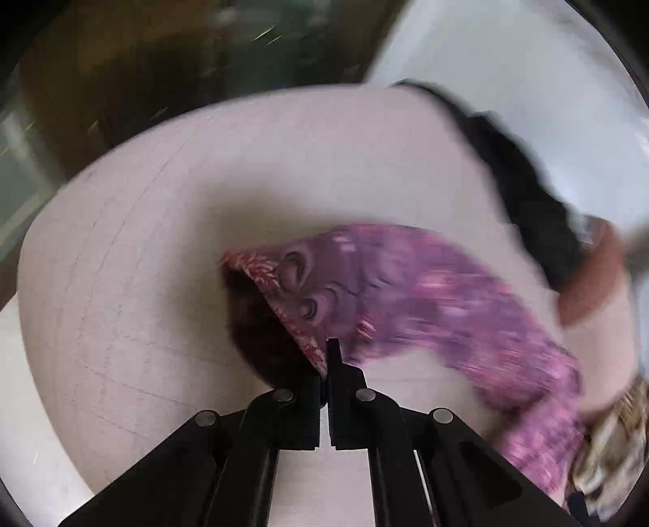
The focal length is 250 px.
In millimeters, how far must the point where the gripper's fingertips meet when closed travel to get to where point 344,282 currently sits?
45

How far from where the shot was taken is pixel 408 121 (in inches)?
13.68

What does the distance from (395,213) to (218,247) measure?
185 millimetres

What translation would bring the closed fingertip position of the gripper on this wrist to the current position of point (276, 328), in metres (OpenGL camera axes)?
(-0.032, -0.004, -0.049)

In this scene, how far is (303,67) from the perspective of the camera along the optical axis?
0.546 m

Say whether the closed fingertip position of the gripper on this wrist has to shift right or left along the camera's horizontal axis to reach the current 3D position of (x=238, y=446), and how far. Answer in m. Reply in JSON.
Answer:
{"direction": "left", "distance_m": 0.022}

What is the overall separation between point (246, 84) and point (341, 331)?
70.9 centimetres

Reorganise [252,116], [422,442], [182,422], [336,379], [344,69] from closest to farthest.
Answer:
[422,442] → [336,379] → [182,422] → [252,116] → [344,69]

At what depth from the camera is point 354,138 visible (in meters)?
0.288

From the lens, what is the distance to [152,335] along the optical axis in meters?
0.154

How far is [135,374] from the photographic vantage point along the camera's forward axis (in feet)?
0.458

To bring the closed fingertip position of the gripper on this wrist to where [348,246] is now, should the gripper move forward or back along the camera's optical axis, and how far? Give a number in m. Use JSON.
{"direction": "forward", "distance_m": 0.038}

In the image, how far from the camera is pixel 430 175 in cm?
30.5

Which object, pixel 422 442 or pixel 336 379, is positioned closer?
pixel 422 442

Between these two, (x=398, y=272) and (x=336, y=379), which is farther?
(x=398, y=272)

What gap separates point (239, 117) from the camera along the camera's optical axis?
0.827 feet

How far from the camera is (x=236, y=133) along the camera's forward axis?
0.791ft

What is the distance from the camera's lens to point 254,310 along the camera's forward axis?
0.598 ft

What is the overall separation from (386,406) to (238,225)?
18.4 centimetres

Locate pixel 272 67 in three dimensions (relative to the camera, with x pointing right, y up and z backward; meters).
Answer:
(-0.134, 0.585, -0.505)

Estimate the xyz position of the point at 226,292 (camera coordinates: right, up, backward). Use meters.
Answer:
(-0.072, -0.012, -0.183)

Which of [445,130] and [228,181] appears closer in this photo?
[228,181]

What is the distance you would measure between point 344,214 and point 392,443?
212 millimetres

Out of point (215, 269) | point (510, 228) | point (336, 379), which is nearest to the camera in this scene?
point (336, 379)

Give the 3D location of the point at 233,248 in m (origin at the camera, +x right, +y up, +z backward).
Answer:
(-0.072, 0.023, -0.196)

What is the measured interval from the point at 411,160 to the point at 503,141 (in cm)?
26.4

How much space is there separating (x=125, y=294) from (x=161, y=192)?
0.102 meters
